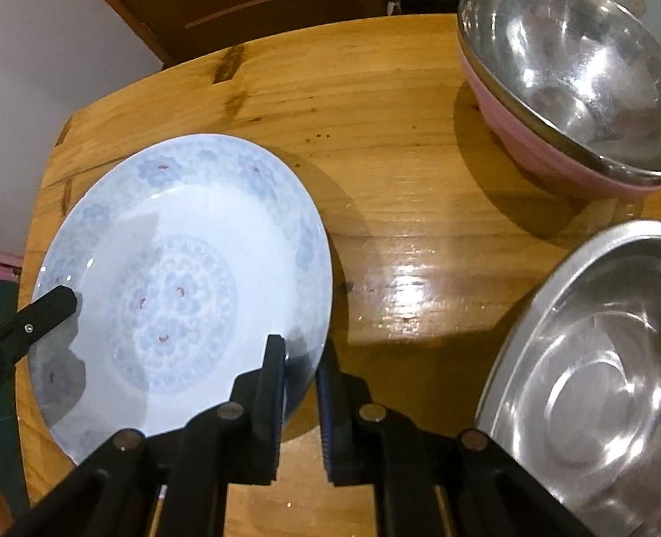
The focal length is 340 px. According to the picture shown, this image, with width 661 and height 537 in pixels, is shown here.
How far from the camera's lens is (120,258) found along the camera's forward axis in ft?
0.543

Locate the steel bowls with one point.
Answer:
(622, 386)

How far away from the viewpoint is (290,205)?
0.457ft

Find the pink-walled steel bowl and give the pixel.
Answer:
(572,84)

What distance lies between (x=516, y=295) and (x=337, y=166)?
109mm

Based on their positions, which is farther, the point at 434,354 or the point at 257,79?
the point at 257,79

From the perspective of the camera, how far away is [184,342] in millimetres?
147

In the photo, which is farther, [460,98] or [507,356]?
[460,98]

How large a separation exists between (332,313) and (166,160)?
121mm

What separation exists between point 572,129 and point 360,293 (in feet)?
0.426

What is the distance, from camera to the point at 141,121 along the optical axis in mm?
217

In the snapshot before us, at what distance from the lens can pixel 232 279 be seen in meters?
0.150

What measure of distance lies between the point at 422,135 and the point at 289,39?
127mm

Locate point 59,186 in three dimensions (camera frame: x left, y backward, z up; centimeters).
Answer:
(25.1, -23.1, 7.6)

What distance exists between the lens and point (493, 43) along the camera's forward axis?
0.339ft

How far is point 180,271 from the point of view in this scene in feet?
0.515

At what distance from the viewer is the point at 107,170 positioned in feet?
0.699

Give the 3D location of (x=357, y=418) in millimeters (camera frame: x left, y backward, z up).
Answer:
(-8, -79, -38)

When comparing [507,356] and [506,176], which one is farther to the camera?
[506,176]
